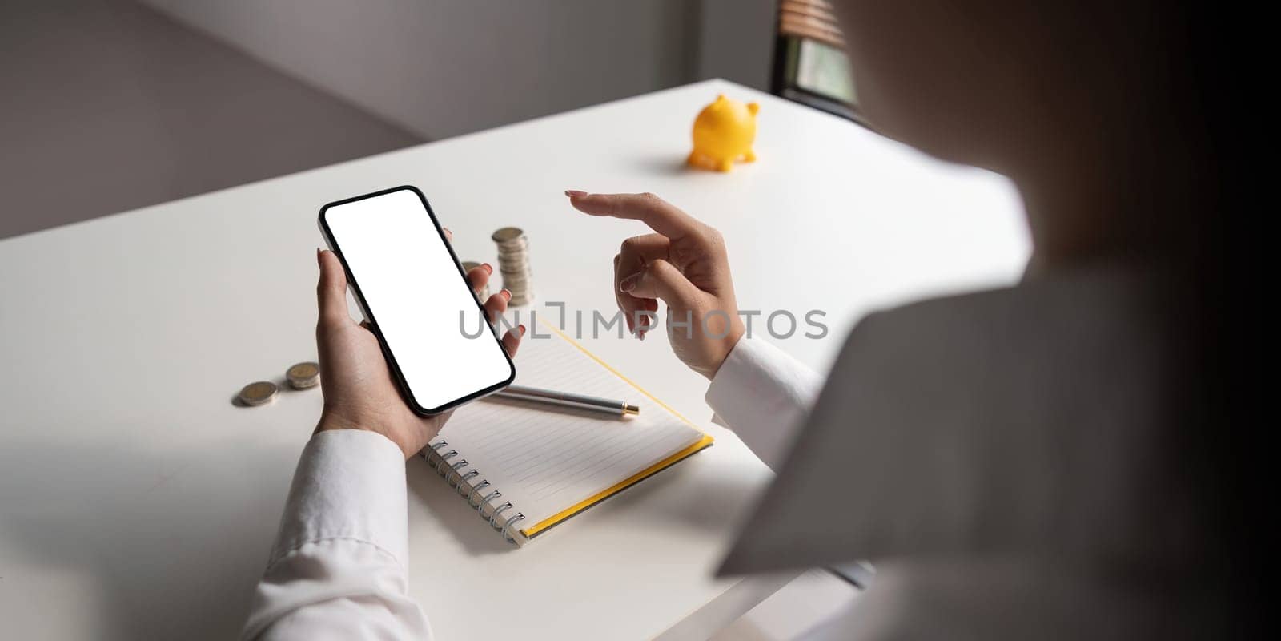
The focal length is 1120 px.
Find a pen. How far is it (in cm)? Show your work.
Location: (568, 401)
Edge pixels: (495, 393), (640, 410)
Size in the image = √((640 − 495)² + (410 − 393)²) = 146 px
Physical size ≈ 9.7 cm
Distance = focal length × physical size ÷ size in the image = 1120 × 9.7 ÷ 146 = 74.4 cm
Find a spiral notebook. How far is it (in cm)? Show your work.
Location: (556, 442)
Edge pixels: (439, 471), (679, 414)
Size in the image = √((679 − 439)² + (471 − 414)²) = 247 px
Physical size ≈ 15.6 cm
Distance = focal length × physical size ÷ size in the image = 1120 × 15.6 ÷ 247 = 70.7 cm
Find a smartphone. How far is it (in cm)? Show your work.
Location: (415, 299)
Edge pixels: (356, 196), (471, 399)
Size in the image = √((471 − 356)² + (399 − 196)²) = 233 px
Physical size ≈ 15.5 cm
Distance = focal length × physical size ÷ size in the image = 1120 × 15.5 ÷ 233 = 74.5 cm
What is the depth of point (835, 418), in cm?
39.6
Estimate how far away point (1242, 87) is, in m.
0.340
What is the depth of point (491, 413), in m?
0.743
